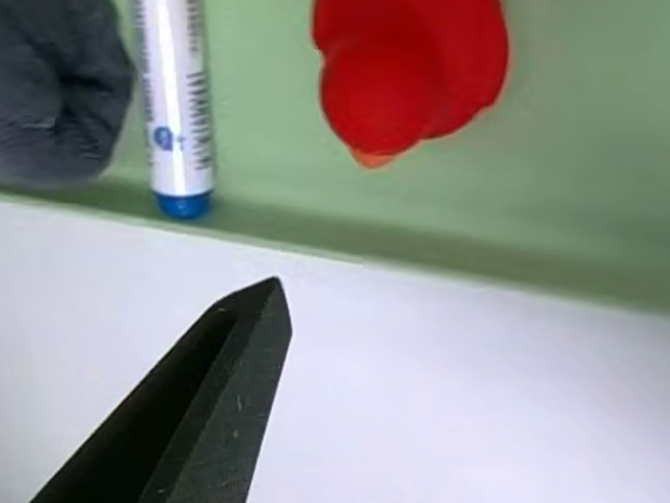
[request] camera to the surface at (295, 257) distance pls
I need it in millimeters. Number only.
[reply] 269
[request] Distance from the surface at (389, 459) to the surface at (667, 358)? I need it in millimeters. Number only.
[reply] 97
[request] The surface at (615, 121) — depth? I need it in millimeters. Number only.
[reply] 219
[request] How far away from the viewer does the surface at (335, 143) sit? I need it in millimeters. Number only.
[reply] 249
